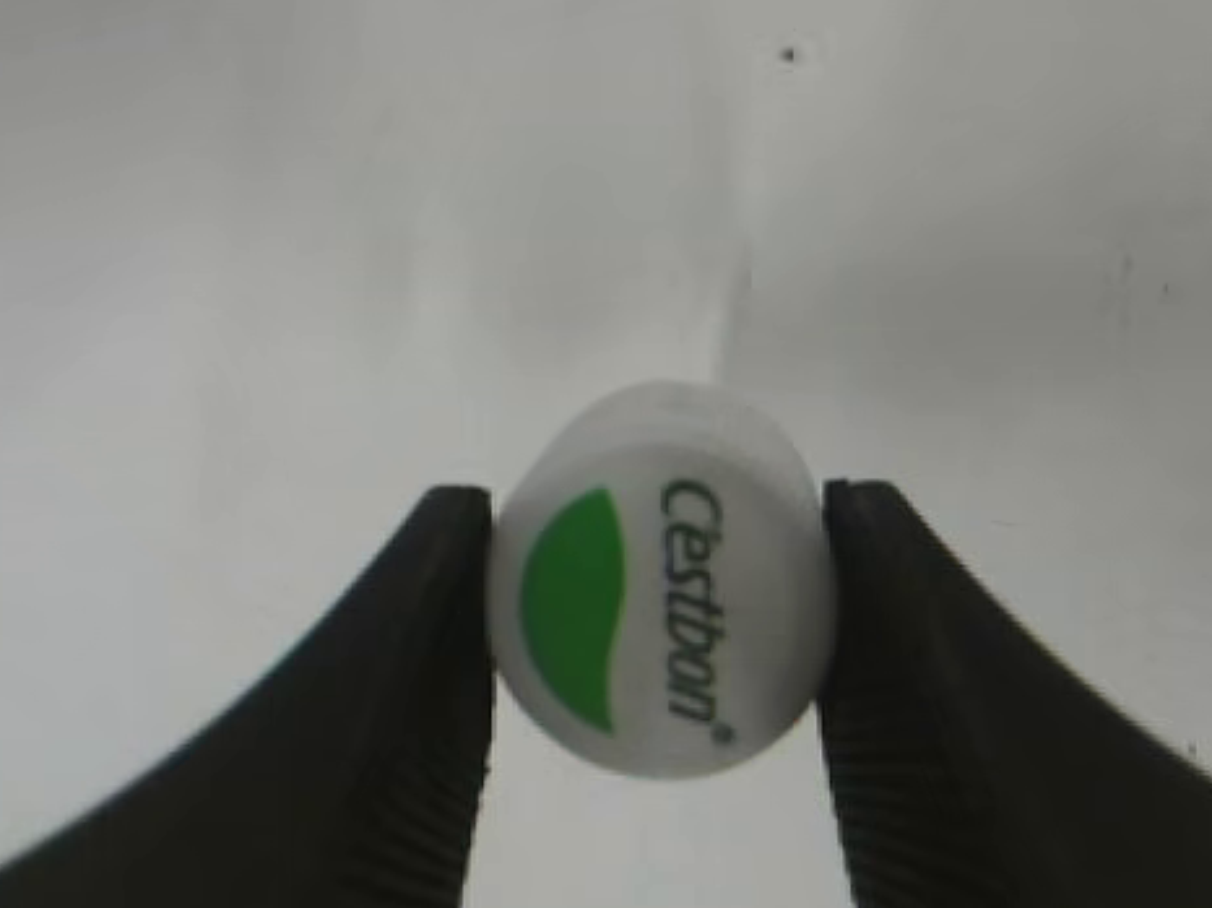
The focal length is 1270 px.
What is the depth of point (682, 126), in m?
0.140
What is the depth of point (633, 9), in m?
0.138
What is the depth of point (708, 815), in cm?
15.4
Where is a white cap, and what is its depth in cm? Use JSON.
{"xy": [667, 620], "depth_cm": 10.0}
